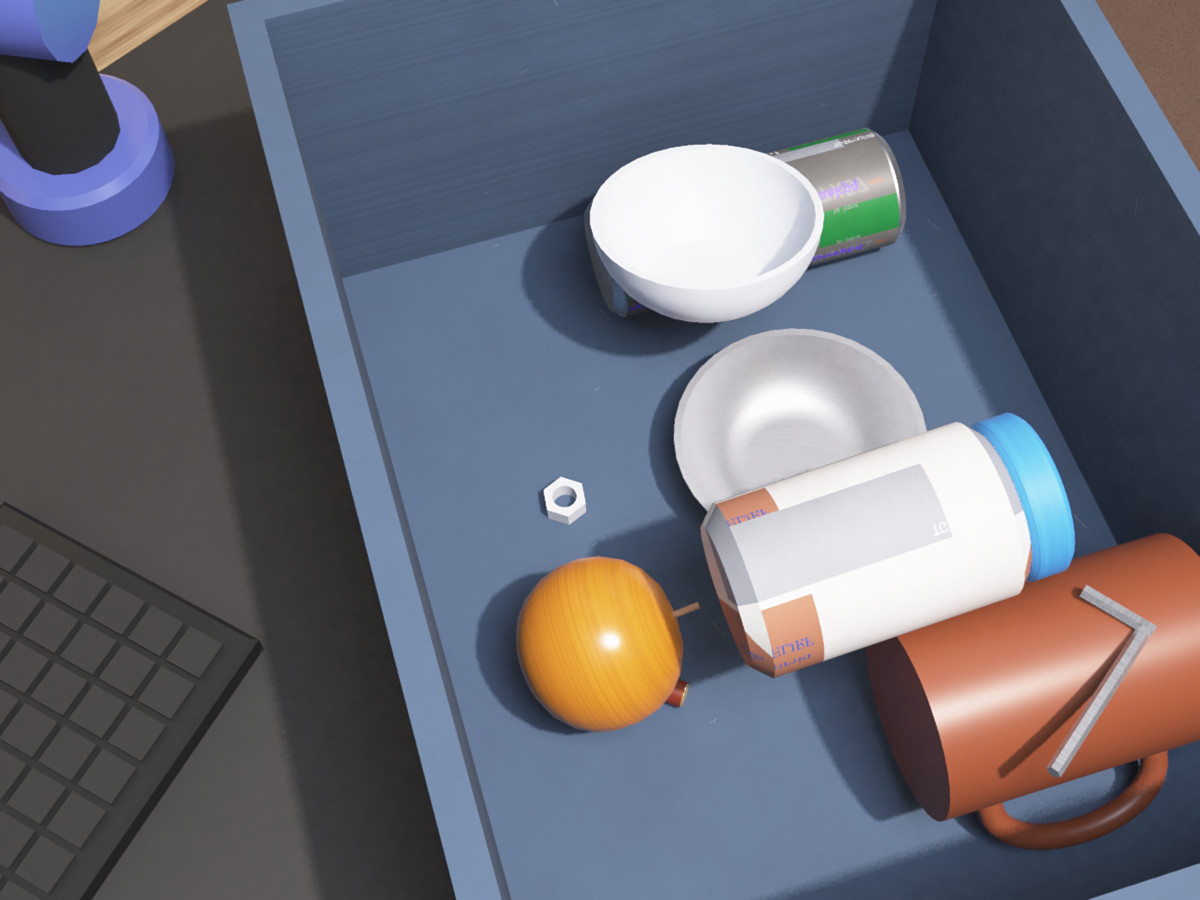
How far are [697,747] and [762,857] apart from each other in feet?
0.160

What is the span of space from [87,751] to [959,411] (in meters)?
0.383

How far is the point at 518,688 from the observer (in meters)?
0.633

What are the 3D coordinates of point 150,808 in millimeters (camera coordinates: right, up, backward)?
(-173, -138, -612)

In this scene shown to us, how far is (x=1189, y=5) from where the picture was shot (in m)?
1.952

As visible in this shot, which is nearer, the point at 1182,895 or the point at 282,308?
the point at 1182,895

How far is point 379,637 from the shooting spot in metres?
0.648

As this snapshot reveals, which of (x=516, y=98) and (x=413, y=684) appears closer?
(x=413, y=684)

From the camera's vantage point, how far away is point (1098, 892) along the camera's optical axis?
1.936 ft

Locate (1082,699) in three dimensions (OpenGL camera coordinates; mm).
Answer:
(162, -84, -534)

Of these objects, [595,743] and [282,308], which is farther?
[282,308]

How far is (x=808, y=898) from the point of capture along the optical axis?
0.592 meters

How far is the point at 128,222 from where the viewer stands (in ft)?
2.420

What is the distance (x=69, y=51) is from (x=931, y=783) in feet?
1.452

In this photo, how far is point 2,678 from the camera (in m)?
0.626

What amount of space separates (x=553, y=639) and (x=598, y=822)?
0.085m

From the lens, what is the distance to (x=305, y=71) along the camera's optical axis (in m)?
0.609
